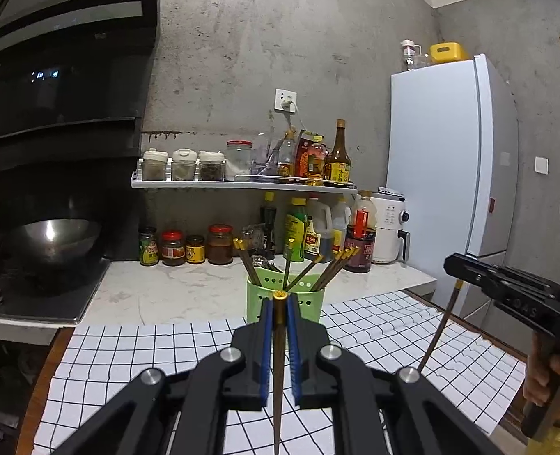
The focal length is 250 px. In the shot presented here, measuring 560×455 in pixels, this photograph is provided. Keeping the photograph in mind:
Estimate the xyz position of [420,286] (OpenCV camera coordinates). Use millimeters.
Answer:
(516, 208, 805)

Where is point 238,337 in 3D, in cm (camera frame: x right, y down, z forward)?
(-1.6, 4.3, 9.1)

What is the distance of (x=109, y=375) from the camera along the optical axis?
0.942 ft

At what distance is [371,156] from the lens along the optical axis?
1.110 m

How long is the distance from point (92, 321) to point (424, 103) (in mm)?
1383

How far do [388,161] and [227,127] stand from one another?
77.2cm

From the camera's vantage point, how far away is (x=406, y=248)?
947 millimetres

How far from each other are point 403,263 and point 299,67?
0.950 meters

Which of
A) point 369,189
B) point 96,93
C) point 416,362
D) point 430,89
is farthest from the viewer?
point 369,189

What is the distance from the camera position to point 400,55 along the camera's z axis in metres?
1.040

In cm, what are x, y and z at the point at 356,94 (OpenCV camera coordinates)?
(34.7, -61.2, 100.9)

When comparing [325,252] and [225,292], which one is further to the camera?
[325,252]

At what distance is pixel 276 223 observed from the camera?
970 mm

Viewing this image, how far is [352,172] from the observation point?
109.0 cm

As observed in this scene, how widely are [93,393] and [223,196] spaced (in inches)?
29.22

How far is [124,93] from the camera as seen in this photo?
2.021 ft

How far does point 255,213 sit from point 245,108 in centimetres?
39.7

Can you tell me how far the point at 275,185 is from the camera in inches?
32.09

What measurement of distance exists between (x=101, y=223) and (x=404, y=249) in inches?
45.65

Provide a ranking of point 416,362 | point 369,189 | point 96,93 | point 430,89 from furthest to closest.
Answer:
point 369,189 → point 430,89 → point 96,93 → point 416,362

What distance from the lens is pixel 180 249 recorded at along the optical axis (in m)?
0.802

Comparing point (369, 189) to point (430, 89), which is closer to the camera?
point (430, 89)

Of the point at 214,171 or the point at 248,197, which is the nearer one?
the point at 214,171
